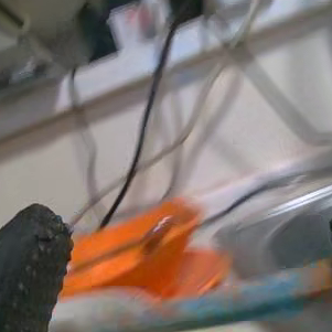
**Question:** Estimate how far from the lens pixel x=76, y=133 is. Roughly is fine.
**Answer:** 59 cm.

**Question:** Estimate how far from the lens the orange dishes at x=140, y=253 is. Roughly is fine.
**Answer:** 32 cm.

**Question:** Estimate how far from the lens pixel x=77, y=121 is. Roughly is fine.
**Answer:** 59 cm.

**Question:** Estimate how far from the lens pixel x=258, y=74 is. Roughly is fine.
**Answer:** 59 cm.

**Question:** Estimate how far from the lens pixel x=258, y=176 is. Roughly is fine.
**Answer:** 60 cm.

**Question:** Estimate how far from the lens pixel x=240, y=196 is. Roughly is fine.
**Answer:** 59 cm.

